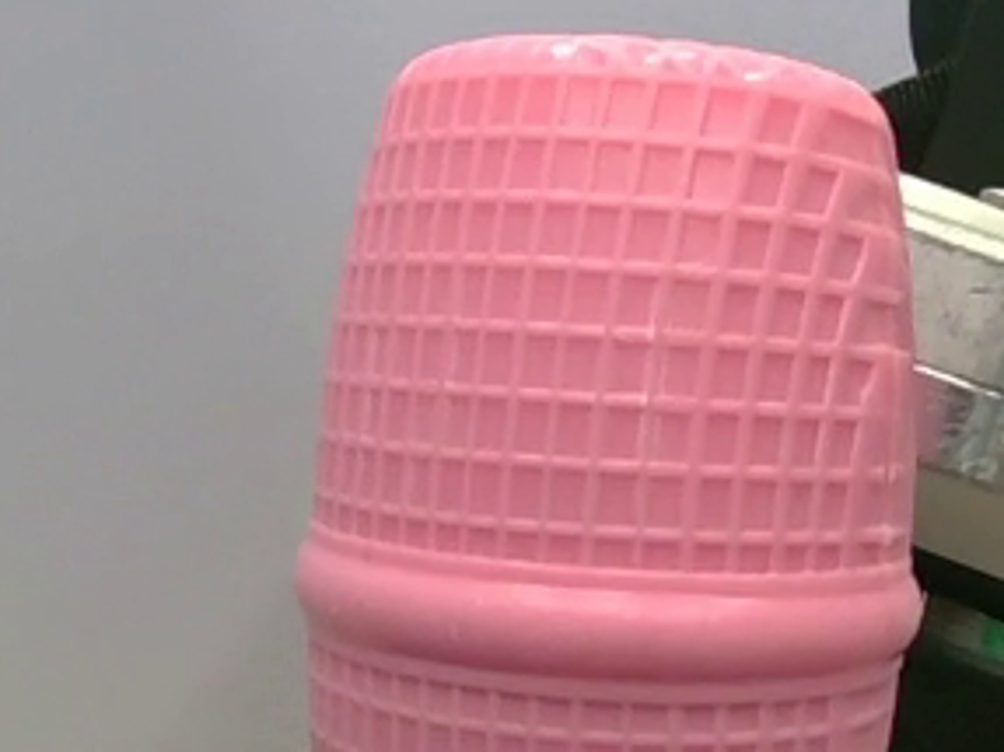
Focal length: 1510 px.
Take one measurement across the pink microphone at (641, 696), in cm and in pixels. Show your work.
True size ~ 4.1 cm
Edge pixels: (313, 696), (893, 696)
Size in pixels = 893 - 313 = 580 px
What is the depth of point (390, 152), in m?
0.103
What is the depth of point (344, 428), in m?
0.103
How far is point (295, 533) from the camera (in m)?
0.580
